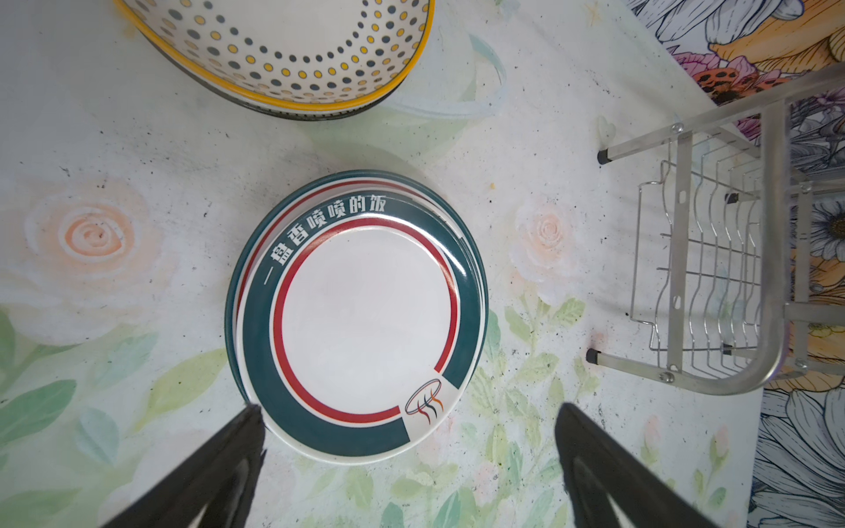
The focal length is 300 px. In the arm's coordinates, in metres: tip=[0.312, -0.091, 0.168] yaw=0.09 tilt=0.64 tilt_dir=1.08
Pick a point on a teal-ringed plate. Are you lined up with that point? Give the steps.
Teal-ringed plate: at (365, 315)
Spot straight below the gripper: (336, 336)
Error right in the image ≈ 0.024 m
Error up in the image ≈ 0.013 m
Image right, in the arm's axes = (cos(yaw), sin(yaw)) = (cos(0.09), sin(0.09)) = (0.996, 0.090)
Image up, in the arm's axes = (-sin(yaw), cos(yaw)) = (-0.090, 0.996)
Move = error right · image right + error up · image up = 0.024 · (0.996, 0.090) + 0.013 · (-0.090, 0.996) = (0.023, 0.015) m
Goal = tip + move = (0.312, -0.091) + (0.023, 0.015) = (0.335, -0.076) m
Length of the move = √(0.023² + 0.015²) = 0.027 m
Lined up (within 0.02 m)? 0.027 ≥ 0.02, so no
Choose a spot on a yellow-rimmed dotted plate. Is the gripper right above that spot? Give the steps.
Yellow-rimmed dotted plate: at (297, 45)
Spot straight below the gripper: (336, 336)
Error right in the image ≈ -0.033 m
Error up in the image ≈ 0.192 m
Image right, in the arm's axes = (cos(yaw), sin(yaw)) = (cos(0.09), sin(0.09)) = (0.996, 0.090)
Image up, in the arm's axes = (-sin(yaw), cos(yaw)) = (-0.090, 0.996)
Move = error right · image right + error up · image up = -0.033 · (0.996, 0.090) + 0.192 · (-0.090, 0.996) = (-0.050, 0.188) m
Goal = tip + move = (0.312, -0.091) + (-0.050, 0.188) = (0.262, 0.097) m
Length of the move = √((-0.050)² + 0.188²) = 0.195 m
Lined up (within 0.02 m)? 0.195 ≥ 0.02, so no
